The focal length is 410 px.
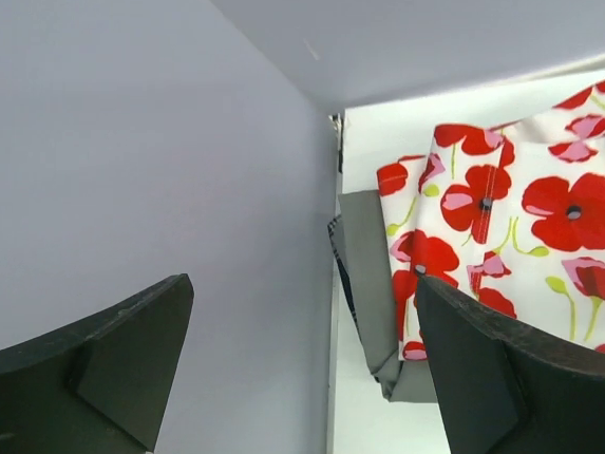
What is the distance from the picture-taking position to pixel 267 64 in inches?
15.62

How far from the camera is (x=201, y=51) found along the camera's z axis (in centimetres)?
31.3

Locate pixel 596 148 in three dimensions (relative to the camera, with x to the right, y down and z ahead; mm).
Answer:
(211, -57, 287)

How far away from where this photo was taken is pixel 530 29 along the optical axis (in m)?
0.351

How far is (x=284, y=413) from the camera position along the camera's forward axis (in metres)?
0.406

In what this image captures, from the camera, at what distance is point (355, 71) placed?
0.420 m

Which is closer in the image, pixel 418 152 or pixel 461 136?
pixel 461 136

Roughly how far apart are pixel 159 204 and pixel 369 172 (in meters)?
0.259

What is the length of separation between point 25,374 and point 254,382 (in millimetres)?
318

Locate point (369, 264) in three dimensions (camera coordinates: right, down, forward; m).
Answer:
(0.057, 0.032, 0.349)

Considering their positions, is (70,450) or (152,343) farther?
(152,343)

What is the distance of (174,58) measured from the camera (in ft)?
0.950

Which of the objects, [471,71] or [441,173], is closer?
[441,173]

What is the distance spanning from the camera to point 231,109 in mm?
346

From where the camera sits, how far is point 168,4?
285 mm

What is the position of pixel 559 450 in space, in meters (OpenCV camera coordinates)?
(0.041, 0.035, 0.062)

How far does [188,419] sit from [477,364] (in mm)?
257

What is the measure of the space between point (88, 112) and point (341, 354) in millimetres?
328

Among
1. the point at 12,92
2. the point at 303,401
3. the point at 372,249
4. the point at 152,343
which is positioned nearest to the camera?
the point at 152,343

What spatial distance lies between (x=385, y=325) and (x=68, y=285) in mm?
229

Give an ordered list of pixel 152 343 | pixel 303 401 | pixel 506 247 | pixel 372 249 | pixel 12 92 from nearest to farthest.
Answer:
1. pixel 152 343
2. pixel 12 92
3. pixel 506 247
4. pixel 372 249
5. pixel 303 401

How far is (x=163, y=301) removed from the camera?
0.125 metres

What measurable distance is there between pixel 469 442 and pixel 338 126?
45.2 cm
